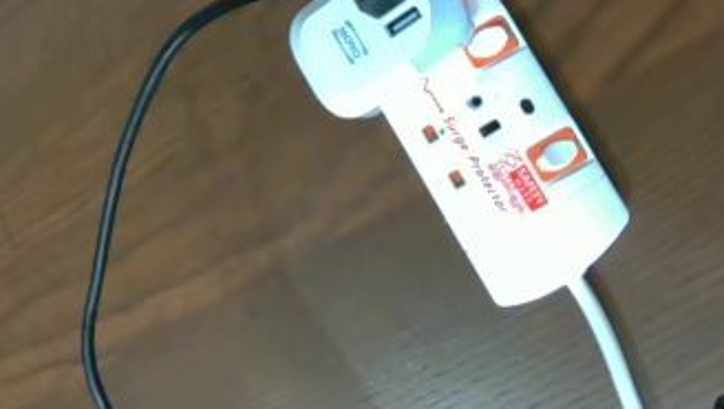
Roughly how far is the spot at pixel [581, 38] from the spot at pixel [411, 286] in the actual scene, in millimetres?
134 mm

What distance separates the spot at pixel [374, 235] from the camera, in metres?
0.345 m

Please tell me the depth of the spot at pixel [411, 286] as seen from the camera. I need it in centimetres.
34.3 cm

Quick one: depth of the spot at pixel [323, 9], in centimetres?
28.2 cm

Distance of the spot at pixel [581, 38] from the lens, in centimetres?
31.8 cm

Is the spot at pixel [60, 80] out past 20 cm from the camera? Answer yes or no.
yes

